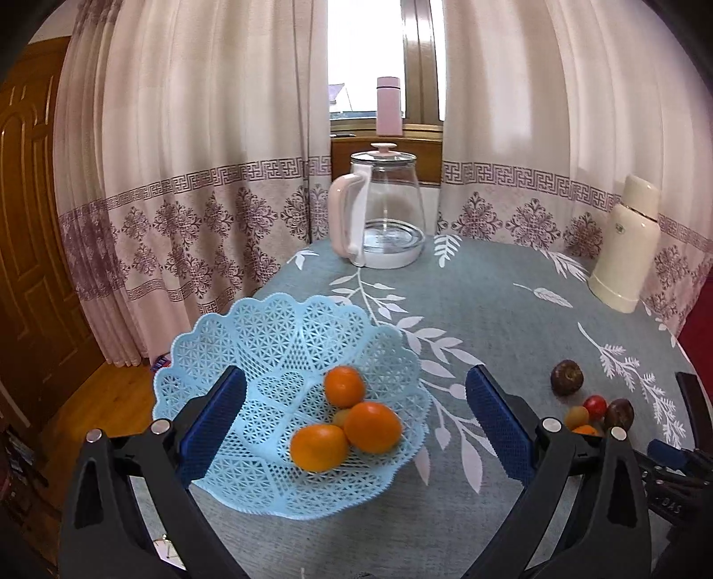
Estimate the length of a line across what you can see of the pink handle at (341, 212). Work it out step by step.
True size ≈ 12.5 cm
Endpoints: (335, 253), (347, 174)
Apparent size = sqrt((347 - 335)^2 + (253 - 174)^2) = 80 px
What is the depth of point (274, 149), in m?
0.576
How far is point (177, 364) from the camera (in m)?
0.195
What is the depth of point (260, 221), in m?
0.682
